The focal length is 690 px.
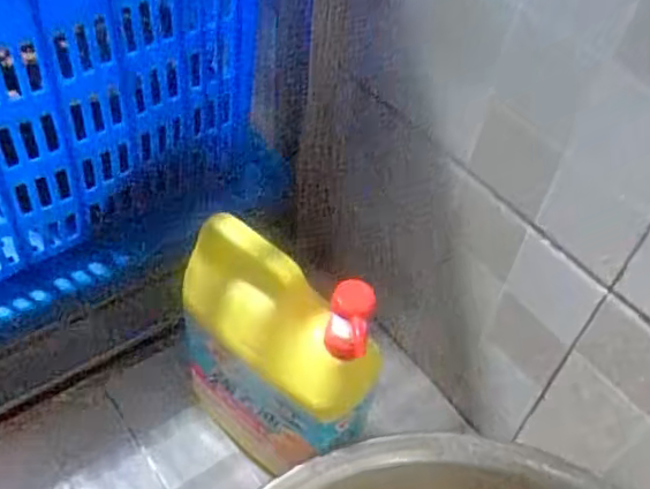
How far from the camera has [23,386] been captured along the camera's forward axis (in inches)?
26.60

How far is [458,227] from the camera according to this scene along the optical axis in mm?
604

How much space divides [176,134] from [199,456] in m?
0.315

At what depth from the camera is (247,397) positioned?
1.948 ft

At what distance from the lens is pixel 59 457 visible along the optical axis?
2.208ft

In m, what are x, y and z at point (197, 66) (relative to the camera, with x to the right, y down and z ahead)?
(-0.102, -0.142, 0.552)

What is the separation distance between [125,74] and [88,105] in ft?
0.115

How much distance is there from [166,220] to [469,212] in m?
0.273

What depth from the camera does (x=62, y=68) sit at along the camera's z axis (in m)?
0.461

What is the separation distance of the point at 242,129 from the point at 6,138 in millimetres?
220

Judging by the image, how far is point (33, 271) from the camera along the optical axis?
1.916 ft

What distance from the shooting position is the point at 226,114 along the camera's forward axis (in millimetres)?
600

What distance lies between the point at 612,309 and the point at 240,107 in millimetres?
347

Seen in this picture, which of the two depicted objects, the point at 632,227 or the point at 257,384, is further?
the point at 257,384

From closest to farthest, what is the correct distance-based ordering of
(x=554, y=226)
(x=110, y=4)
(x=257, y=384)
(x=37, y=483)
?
1. (x=110, y=4)
2. (x=554, y=226)
3. (x=257, y=384)
4. (x=37, y=483)

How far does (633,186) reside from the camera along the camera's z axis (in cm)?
44.6

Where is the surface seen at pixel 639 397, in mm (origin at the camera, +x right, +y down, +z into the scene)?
(233, 113, 515)

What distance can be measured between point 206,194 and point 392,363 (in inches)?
10.39

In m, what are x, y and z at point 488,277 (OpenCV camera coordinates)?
(0.142, 0.029, 0.603)

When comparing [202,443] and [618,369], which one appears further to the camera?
[202,443]

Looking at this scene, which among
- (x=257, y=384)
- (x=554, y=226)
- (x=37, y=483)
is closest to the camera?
(x=554, y=226)

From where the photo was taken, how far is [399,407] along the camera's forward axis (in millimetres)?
749

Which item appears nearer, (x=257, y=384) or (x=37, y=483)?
(x=257, y=384)
